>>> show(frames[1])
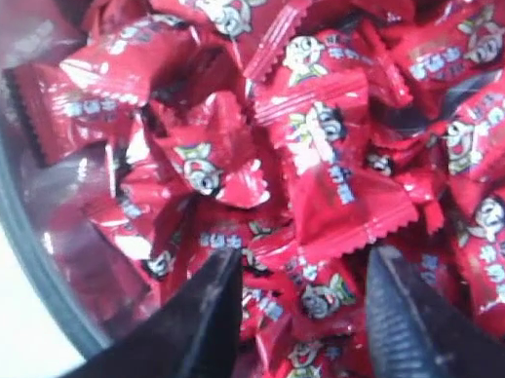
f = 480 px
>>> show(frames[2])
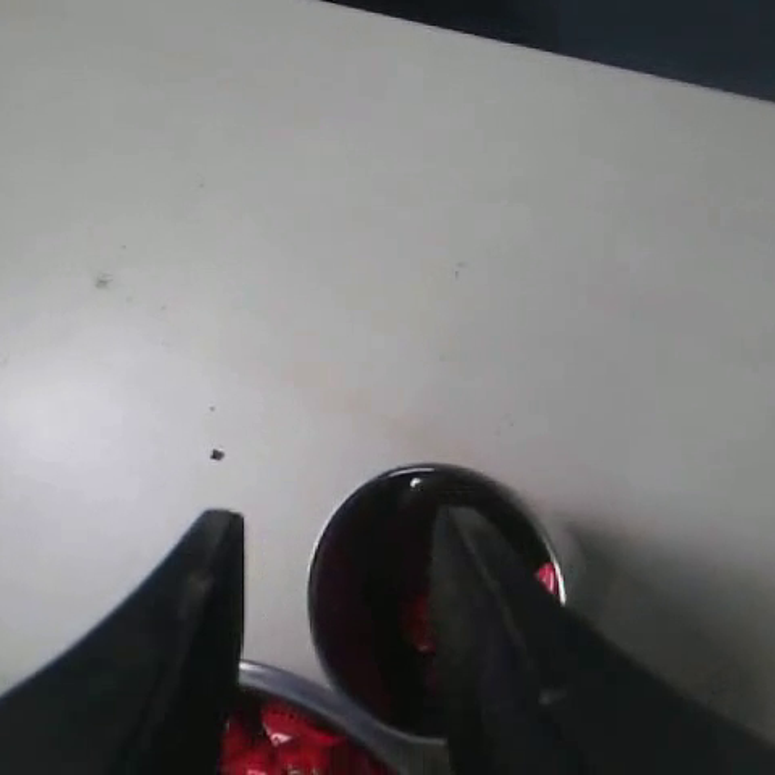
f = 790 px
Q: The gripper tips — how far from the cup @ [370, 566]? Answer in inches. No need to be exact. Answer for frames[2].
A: Measured at the fingertips, my distance to the cup @ [370, 566] is 4 inches.
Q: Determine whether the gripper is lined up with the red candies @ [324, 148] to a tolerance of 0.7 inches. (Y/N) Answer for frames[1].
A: N
